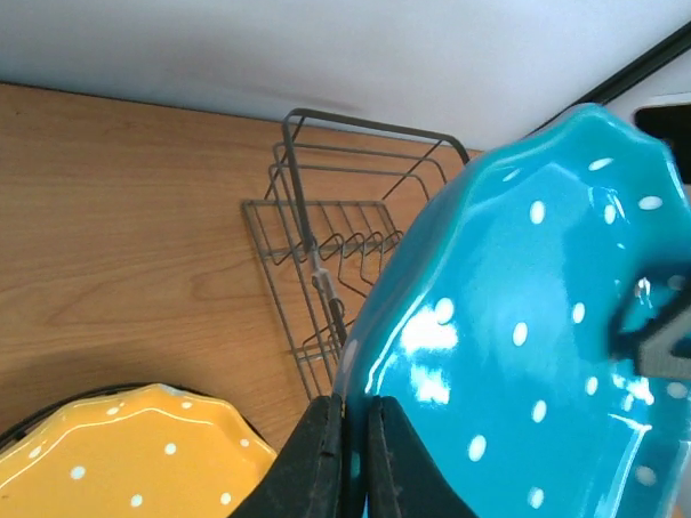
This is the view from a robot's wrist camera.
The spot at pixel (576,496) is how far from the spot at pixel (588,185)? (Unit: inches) 5.0 inches.
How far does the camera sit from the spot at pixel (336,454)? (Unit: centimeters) 7.1 centimeters.
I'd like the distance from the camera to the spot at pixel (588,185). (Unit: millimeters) 159 millimeters.
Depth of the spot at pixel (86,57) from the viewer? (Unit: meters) 0.384 meters.
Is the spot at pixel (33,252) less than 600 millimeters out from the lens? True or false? True.
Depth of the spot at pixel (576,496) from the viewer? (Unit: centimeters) 18.2 centimeters.
